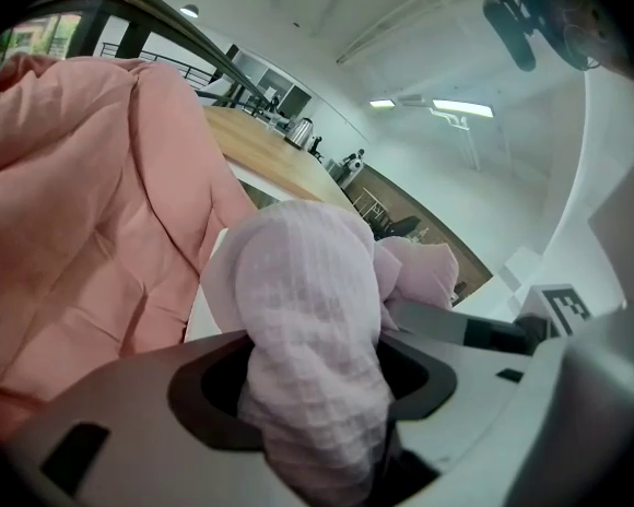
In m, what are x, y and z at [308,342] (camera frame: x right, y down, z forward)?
(-0.004, 0.042, 0.072)

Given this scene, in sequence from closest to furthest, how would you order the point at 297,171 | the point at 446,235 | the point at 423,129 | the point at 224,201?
the point at 224,201, the point at 297,171, the point at 446,235, the point at 423,129

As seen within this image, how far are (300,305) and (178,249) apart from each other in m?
0.340

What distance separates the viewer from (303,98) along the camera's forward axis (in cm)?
368.2

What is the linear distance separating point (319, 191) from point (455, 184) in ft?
11.889

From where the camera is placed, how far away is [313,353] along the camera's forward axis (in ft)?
0.232

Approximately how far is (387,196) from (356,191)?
1248 millimetres

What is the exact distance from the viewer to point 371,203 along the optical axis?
4225mm

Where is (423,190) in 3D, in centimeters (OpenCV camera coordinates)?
(236.1, -138.2, 313.9)

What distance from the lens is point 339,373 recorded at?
0.225 ft

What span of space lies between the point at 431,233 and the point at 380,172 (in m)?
2.466

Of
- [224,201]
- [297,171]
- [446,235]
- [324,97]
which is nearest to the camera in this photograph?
[224,201]

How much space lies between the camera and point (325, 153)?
4736mm

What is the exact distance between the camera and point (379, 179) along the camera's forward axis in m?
4.308

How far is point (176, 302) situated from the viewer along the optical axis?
0.861 feet

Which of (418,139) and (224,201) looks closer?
(224,201)

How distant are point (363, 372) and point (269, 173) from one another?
0.426 meters

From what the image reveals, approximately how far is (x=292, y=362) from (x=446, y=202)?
3811 millimetres

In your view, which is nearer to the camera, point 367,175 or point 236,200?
point 236,200

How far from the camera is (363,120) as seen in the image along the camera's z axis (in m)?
4.161

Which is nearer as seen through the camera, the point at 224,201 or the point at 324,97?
the point at 224,201

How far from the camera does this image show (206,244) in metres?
0.328

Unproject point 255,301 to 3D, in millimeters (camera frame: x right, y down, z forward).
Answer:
(-32, 25, 81)
